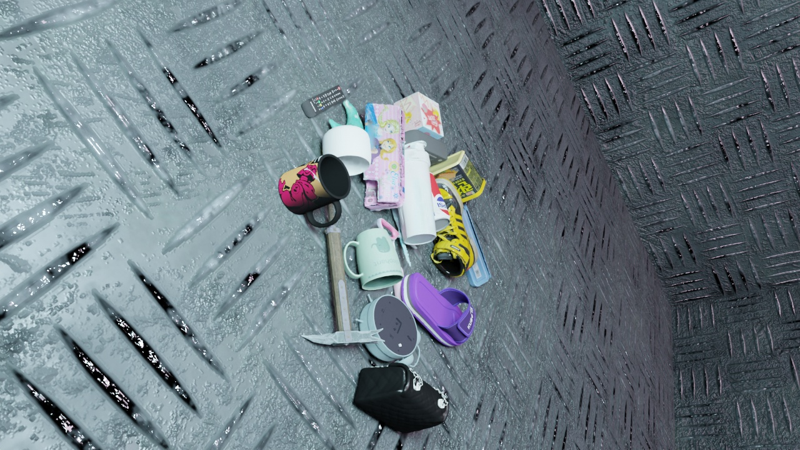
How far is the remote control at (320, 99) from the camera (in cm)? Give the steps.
Edges: (303, 112), (343, 91)
True span across the view ≈ 9.2 cm
Apparent span = √((343 − 303)² + (112 − 91)²) = 45 px
Focal length ≈ 570 px
Distance from the camera = focal length × true span ÷ apparent span = 570 × 9.2 ÷ 45 = 116.5 cm
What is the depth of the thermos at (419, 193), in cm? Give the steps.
Edges: (411, 142), (420, 244)
True span across the view ≈ 22.3 cm
Apparent span = √((420 − 411)² + (244 − 142)²) = 102 px
Distance from the camera = focal length × true span ÷ apparent span = 570 × 22.3 ÷ 102 = 124.6 cm
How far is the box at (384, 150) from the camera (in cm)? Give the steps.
Edges: (384, 104), (384, 209)
True span across the view ≈ 22.1 cm
Apparent span = 209 − 104 = 105 px
Distance from the camera = focal length × true span ÷ apparent span = 570 × 22.1 ÷ 105 = 120.0 cm
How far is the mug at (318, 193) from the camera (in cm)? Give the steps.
Edges: (324, 154), (324, 227)
True span across the view ≈ 12.9 cm
Apparent span = 227 − 154 = 73 px
Distance from the camera = focal length × true span ÷ apparent span = 570 × 12.9 ÷ 73 = 100.7 cm
